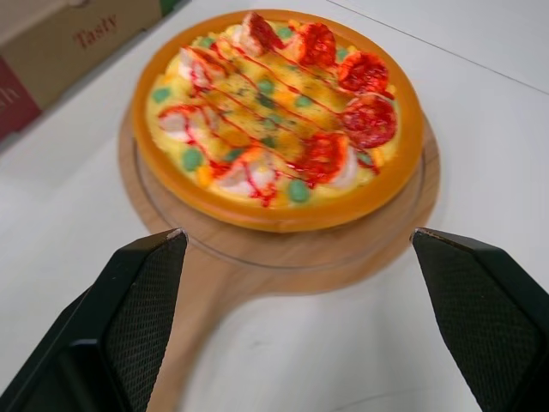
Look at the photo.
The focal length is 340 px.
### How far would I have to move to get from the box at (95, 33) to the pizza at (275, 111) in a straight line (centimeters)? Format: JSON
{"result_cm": 15.0}

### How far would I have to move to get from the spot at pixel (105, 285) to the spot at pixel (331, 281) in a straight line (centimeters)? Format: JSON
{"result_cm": 12.6}

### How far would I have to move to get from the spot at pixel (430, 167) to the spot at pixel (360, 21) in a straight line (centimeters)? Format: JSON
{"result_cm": 17.3}

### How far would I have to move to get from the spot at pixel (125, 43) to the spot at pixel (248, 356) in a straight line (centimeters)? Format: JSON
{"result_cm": 24.6}

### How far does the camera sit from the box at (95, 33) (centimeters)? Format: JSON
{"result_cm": 23.3}

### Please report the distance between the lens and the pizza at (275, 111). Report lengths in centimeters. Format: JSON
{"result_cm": 18.9}

